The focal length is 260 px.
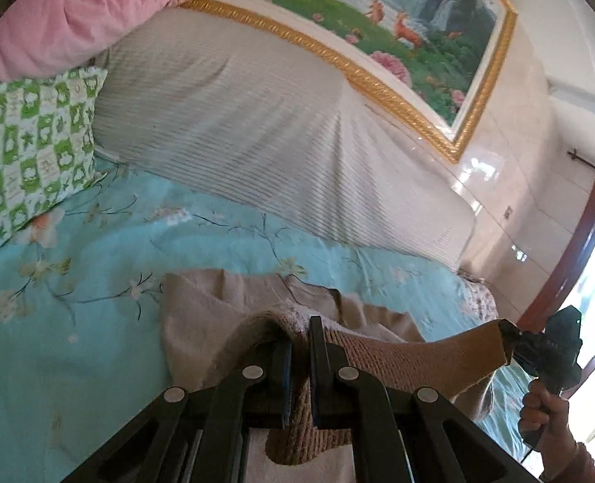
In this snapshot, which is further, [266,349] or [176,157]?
[176,157]

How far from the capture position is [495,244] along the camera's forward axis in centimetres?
155.7

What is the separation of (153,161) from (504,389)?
3.377ft

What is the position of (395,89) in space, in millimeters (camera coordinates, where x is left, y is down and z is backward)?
(-343, -549, -756)

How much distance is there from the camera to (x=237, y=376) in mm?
75

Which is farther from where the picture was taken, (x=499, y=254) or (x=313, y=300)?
(x=499, y=254)

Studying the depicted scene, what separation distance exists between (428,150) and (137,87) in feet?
3.36

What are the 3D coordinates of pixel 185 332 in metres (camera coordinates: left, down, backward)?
(0.128, 0.102, -0.259)

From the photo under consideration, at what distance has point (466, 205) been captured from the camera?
3.293 feet

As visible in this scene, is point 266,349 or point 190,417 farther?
point 266,349

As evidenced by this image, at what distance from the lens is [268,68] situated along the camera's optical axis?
0.45 m

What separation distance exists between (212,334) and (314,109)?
0.47m

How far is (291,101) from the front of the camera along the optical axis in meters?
0.48

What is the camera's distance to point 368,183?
0.65 m

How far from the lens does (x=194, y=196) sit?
50.6cm

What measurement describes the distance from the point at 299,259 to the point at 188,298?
27.9 centimetres

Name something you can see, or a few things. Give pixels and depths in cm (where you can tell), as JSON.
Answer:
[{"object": "turquoise floral bedspread", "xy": [77, 351]}, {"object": "pink quilt", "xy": [69, 20]}, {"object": "large striped white cushion", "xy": [264, 123], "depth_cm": 49.0}, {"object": "green-and-white checked pillow", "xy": [26, 143]}, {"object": "beige knit sweater", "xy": [197, 310], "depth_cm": 28.8}, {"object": "gold-framed landscape painting", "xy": [388, 28]}]

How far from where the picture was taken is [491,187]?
1214 mm
